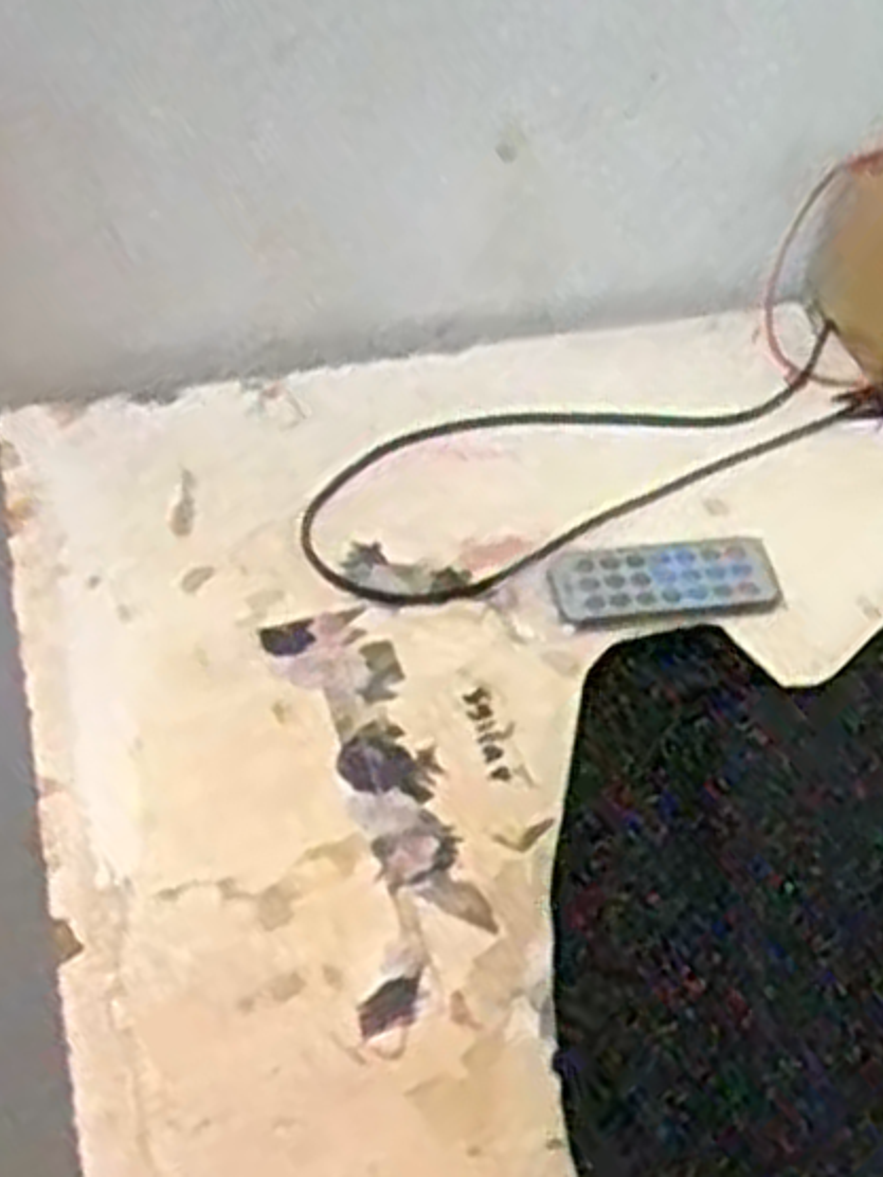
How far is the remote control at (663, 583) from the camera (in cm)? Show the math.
Opposite edges: (548, 593), (774, 569)
Real size across the line of sight ≈ 8.7 cm
Apparent size = √((774 − 548)² + (593 − 569)²) = 227 px
Focal length ≈ 1660 px
Distance = focal length × real size ÷ apparent size = 1660 × 8.7 ÷ 227 = 63.6 cm
